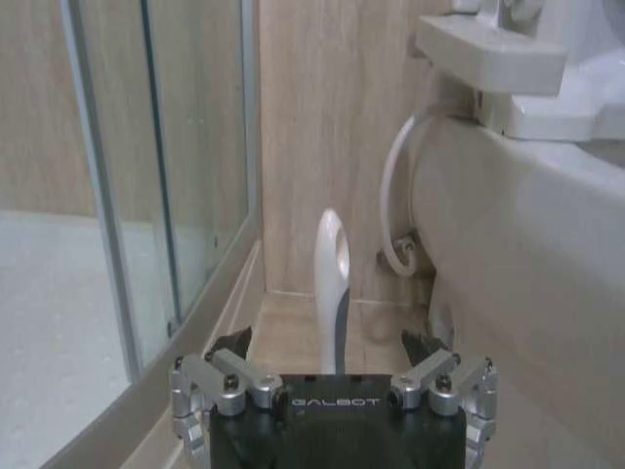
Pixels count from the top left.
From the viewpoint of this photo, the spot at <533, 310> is 30.9 cm away.
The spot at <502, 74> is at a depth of 23.4 cm.
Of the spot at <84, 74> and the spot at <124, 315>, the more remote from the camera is the spot at <124, 315>.
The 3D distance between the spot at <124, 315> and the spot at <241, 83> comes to 44.9 cm.
